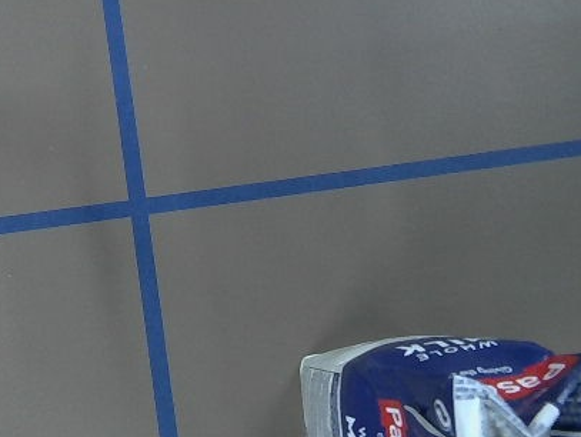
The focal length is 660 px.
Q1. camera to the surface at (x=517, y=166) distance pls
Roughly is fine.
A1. around 42cm

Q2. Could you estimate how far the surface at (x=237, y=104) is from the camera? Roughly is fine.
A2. around 40cm

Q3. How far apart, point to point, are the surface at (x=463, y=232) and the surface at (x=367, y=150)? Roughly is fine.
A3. around 7cm

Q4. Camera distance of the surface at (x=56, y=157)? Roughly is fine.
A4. around 38cm

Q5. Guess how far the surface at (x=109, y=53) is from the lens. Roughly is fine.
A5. around 40cm

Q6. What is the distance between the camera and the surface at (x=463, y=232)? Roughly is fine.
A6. around 40cm

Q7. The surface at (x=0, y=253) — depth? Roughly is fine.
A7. around 37cm

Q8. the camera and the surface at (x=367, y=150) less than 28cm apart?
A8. no

